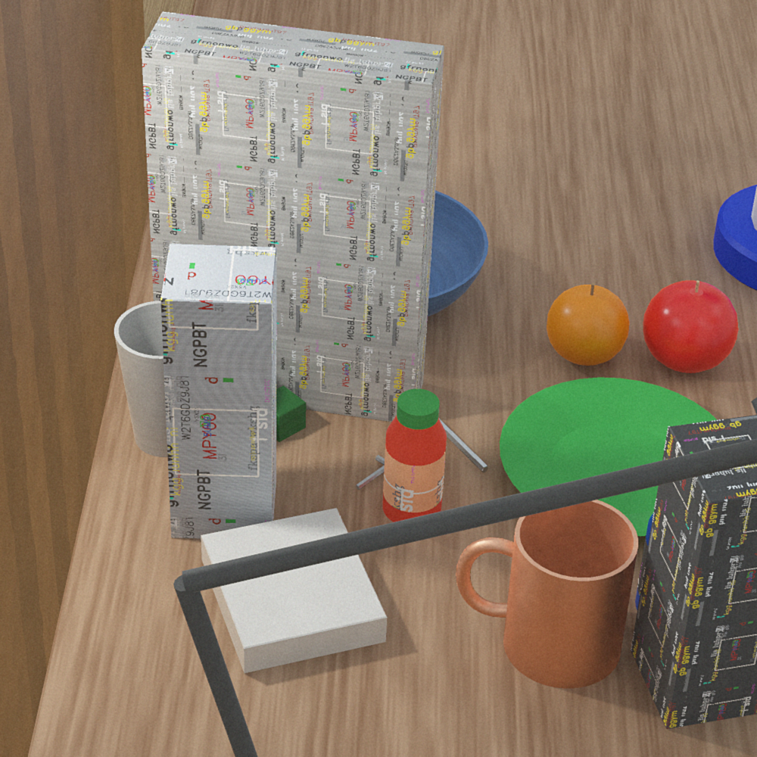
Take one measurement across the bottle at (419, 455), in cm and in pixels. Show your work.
Physical size ~ 4.2 cm
Edges: (385, 454), (444, 457)
Size in pixels = sqrt((444 - 385)**2 + (457 - 454)**2) = 59 px
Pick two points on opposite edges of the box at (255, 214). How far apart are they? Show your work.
Physical size ~ 20.9 cm
Edges: (149, 208), (432, 226)
Size in pixels = sqrt((432 - 149)**2 + (226 - 208)**2) = 284 px
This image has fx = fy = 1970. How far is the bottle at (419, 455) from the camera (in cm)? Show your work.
Depth = focal length * physical size / size in pixels = 1970 * 4.2 / 59 = 140.2 cm
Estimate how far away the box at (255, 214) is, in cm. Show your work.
Depth = focal length * physical size / size in pixels = 1970 * 20.9 / 284 = 145.0 cm
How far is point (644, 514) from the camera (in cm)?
145.2
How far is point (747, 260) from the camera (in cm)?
167.1
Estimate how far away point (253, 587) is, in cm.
135.2
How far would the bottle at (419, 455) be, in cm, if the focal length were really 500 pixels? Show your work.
Depth = focal length * physical size / size in pixels = 500 * 4.2 / 59 = 35.6 cm
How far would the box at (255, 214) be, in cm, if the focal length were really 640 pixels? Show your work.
Depth = focal length * physical size / size in pixels = 640 * 20.9 / 284 = 47.1 cm
